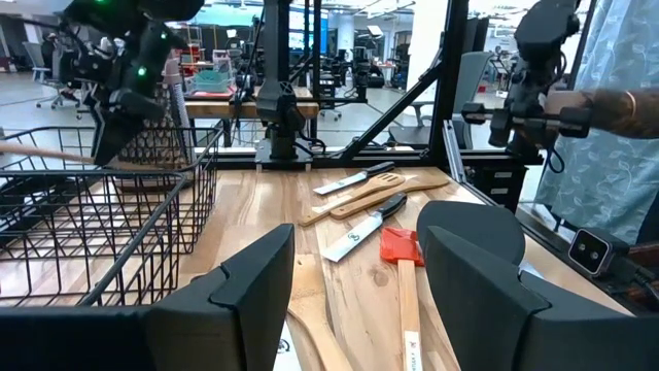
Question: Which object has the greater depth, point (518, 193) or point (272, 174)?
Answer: Point (518, 193).

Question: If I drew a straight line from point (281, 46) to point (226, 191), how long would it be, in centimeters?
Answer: ~30.7 centimetres.

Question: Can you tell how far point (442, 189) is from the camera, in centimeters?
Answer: ~70.4 centimetres.

